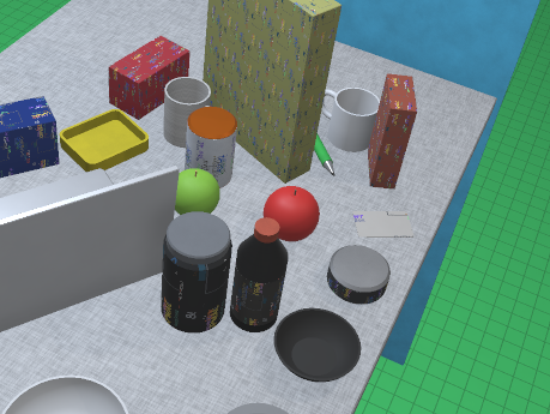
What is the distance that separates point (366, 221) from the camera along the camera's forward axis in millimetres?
1283

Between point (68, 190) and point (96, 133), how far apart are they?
0.144 m

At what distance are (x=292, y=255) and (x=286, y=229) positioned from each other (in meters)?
0.047

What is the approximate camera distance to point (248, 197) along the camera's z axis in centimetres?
129.2

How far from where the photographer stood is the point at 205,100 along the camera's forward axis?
130.7 cm

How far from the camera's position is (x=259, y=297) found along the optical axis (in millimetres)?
1062

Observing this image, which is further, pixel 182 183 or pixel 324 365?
pixel 182 183

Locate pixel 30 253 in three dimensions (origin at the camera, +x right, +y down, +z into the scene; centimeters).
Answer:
(-28.3, 5.4, 98.2)

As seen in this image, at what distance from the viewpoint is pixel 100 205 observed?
3.229 feet

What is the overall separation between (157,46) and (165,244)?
50.2cm

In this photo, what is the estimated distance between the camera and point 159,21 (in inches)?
63.21

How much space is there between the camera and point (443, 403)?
2.074m

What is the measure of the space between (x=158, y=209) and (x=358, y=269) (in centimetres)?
29.6

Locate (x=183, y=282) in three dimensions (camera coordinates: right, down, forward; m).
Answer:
(-0.110, 0.091, 1.027)

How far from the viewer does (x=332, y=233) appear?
49.54 inches

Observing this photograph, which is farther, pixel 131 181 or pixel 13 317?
pixel 13 317
